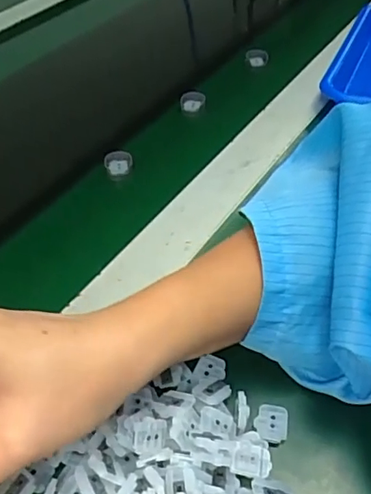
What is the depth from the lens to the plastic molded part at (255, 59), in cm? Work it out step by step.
Edge pixels: (245, 58), (268, 58)
Actual span across the line of sight ≈ 2.7 cm
Span in the image = 268 − 245 = 23 px
Focal length ≈ 520 px
Depth = focal length × actual span / span in the image = 520 × 2.7 / 23 = 61.0 cm
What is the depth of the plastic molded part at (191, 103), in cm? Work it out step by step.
Edge pixels: (179, 101), (205, 101)
Actual span across the line of sight ≈ 2.7 cm
Span in the image = 205 − 179 = 26 px
Depth = focal length × actual span / span in the image = 520 × 2.7 / 26 = 54.0 cm
